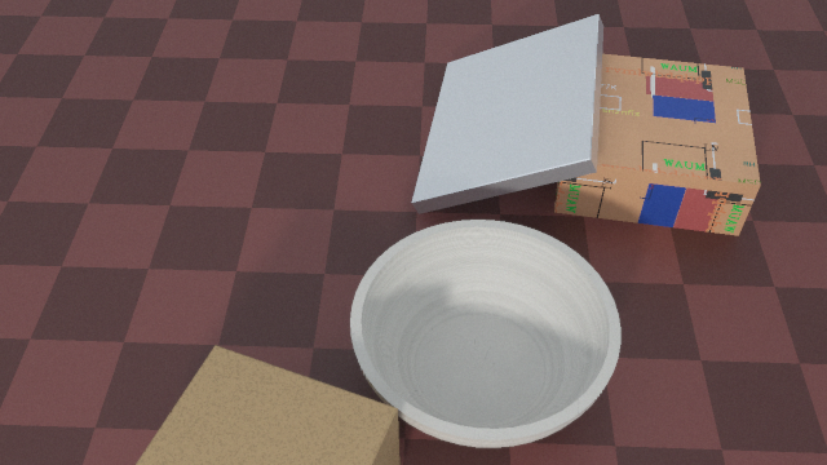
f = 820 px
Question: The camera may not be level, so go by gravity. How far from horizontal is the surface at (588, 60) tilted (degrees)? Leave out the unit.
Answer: 26

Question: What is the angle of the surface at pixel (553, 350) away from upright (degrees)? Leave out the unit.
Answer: 45

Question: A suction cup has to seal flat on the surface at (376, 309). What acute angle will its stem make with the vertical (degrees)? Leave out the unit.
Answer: 66

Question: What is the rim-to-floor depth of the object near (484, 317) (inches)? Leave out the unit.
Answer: 1.5

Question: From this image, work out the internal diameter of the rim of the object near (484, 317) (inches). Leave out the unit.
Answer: 4.1

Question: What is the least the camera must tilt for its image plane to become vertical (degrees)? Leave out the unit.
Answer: 48

